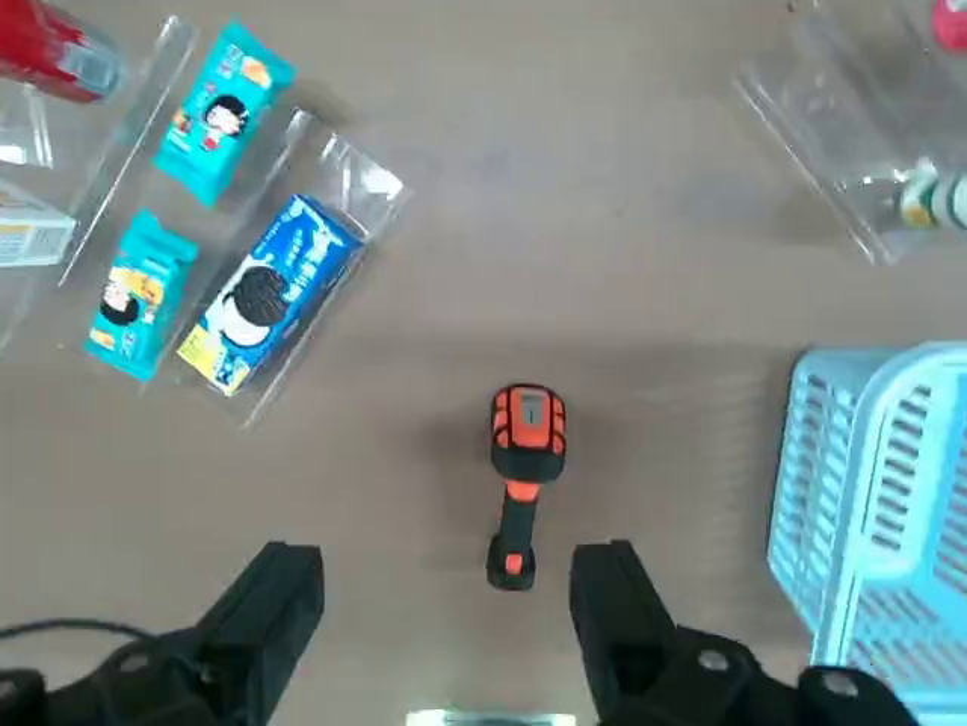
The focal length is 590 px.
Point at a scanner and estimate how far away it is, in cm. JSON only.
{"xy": [522, 477], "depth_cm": 52.4}
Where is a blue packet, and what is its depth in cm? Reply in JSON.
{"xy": [274, 295], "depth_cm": 49.5}
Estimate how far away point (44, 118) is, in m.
0.544
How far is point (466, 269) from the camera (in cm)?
57.3
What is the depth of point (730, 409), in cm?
60.4
